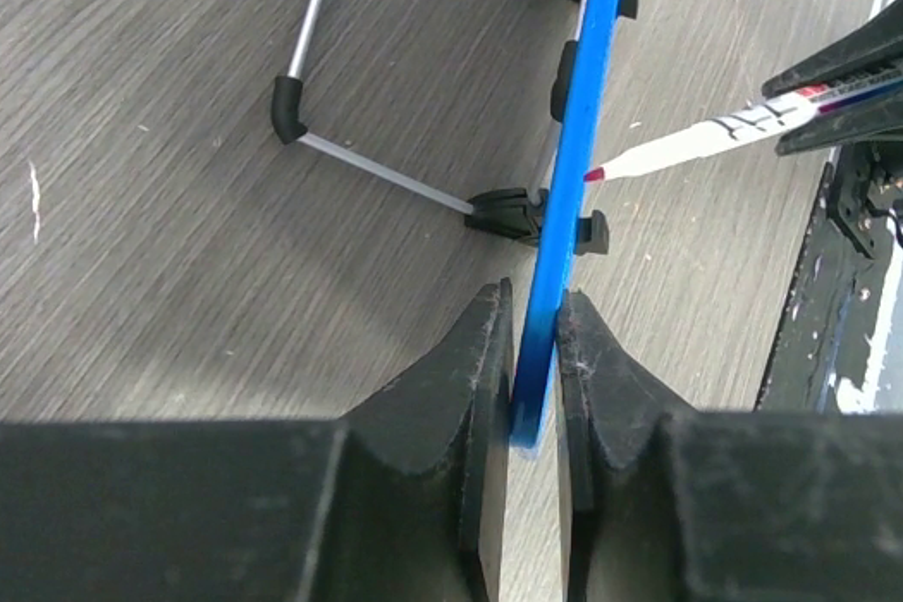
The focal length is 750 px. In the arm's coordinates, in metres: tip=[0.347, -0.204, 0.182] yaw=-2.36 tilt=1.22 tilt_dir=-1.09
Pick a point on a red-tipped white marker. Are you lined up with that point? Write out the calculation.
Red-tipped white marker: pixel (706, 138)
Where the gripper would land if it went straight down: (253, 344)
Gap right in the image ≈ 0.073 m
Gap up in the image ≈ 0.053 m
Image right, in the arm's axes = (cos(yaw), sin(yaw)) = (cos(-2.36), sin(-2.36)) = (-0.710, -0.704)
Image up, in the arm's axes = (-sin(yaw), cos(yaw)) = (0.704, -0.710)
Move = gap right × image right + gap up × image up = 0.073 × (-0.710, -0.704) + 0.053 × (0.704, -0.710) = (-0.015, -0.089) m
Goal = tip + move = (0.347, -0.204) + (-0.015, -0.089) = (0.332, -0.293) m
Length of the move = √((-0.015)² + (-0.089)²) = 0.090 m
Lined up (within 0.02 m)? 0.090 ≥ 0.02, so no
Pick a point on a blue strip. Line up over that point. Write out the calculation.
Blue strip: pixel (595, 0)
Where the gripper would land if it went straight down: (253, 344)
Gap right in the image ≈ 0.002 m
Gap up in the image ≈ 0.059 m
Image right, in the arm's axes = (cos(yaw), sin(yaw)) = (cos(-2.36), sin(-2.36)) = (-0.710, -0.704)
Image up, in the arm's axes = (-sin(yaw), cos(yaw)) = (0.704, -0.710)
Move = gap right × image right + gap up × image up = 0.002 × (-0.710, -0.704) + 0.059 × (0.704, -0.710) = (0.040, -0.043) m
Goal = tip + move = (0.347, -0.204) + (0.040, -0.043) = (0.387, -0.247) m
Length of the move = √(0.040² + (-0.043)²) = 0.059 m
Lined up to begin with (within 0.02 m)? 0.059 ≥ 0.02, so no
